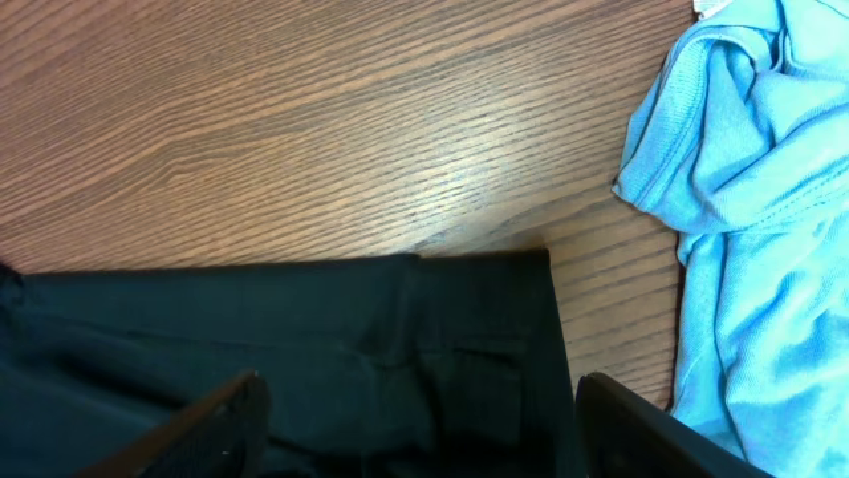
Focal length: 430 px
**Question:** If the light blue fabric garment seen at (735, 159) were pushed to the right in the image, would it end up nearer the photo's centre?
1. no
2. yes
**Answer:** 1

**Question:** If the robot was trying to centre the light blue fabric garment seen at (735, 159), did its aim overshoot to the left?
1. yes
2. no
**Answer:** 1

